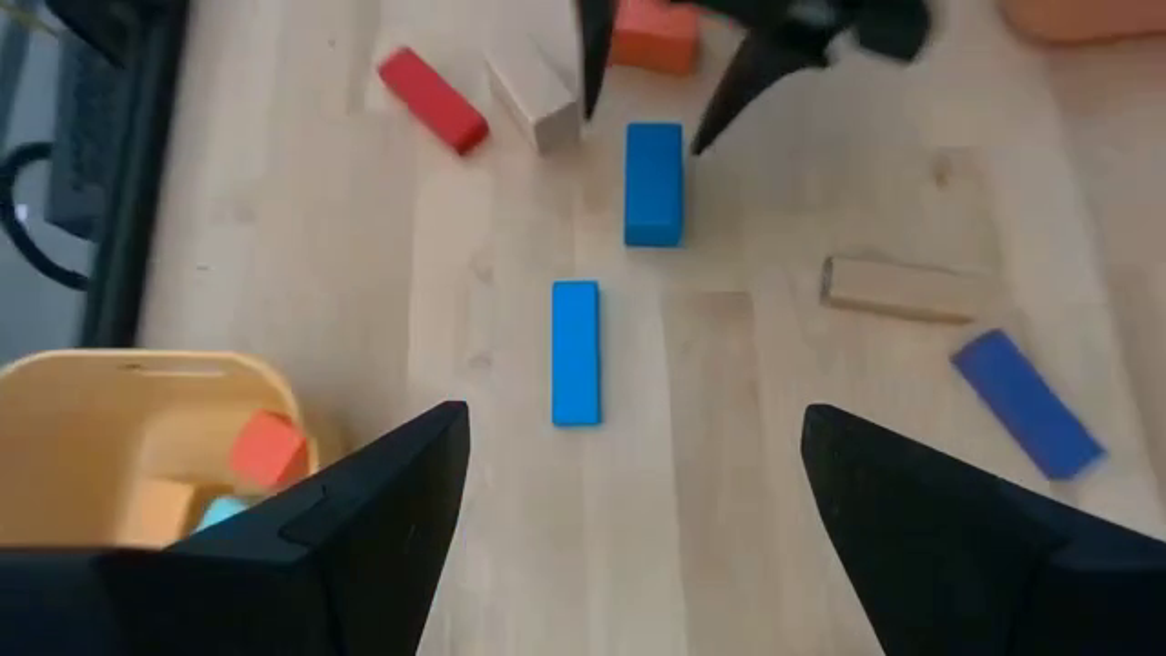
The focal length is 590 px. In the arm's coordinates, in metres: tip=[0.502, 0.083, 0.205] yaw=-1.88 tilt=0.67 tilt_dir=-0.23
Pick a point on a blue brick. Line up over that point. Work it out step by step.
Blue brick: pixel (651, 183)
Where the gripper would land: (632, 496)
Gap right in the picture ~ 0.013 m
Gap up in the picture ~ 0.153 m
Picture right, in the arm's axes = (cos(yaw), sin(yaw)) = (cos(-1.88), sin(-1.88)) = (-0.304, -0.953)
Picture up, in the arm's axes = (-sin(yaw), cos(yaw)) = (0.953, -0.304)
Move = gap right * picture right + gap up * picture up = 0.013 * (-0.304, -0.953) + 0.153 * (0.953, -0.304) = (0.142, -0.059) m
Goal = tip + move = (0.502, 0.083) + (0.142, -0.059) = (0.644, 0.024) m
Length of the move = sqrt(0.142**2 + (-0.059)**2) = 0.154 m
Already lined up (within 0.02 m)? 0.154 >= 0.02, so no
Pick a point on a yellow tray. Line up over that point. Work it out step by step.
Yellow tray: pixel (110, 394)
Where the gripper would land: (632, 496)
Gap right in the picture ~ -0.249 m
Gap up in the picture ~ 0.044 m
Picture right, in the arm's axes = (cos(yaw), sin(yaw)) = (cos(-1.88), sin(-1.88)) = (-0.304, -0.953)
Picture up, in the arm's axes = (-sin(yaw), cos(yaw)) = (0.953, -0.304)
Move = gap right * picture right + gap up * picture up = -0.249 * (-0.304, -0.953) + 0.044 * (0.953, -0.304) = (0.118, 0.224) m
Goal = tip + move = (0.502, 0.083) + (0.118, 0.224) = (0.620, 0.307) m
Length of the move = sqrt(0.118**2 + 0.224**2) = 0.253 m
Already lined up (within 0.02 m)? 0.253 >= 0.02, so no
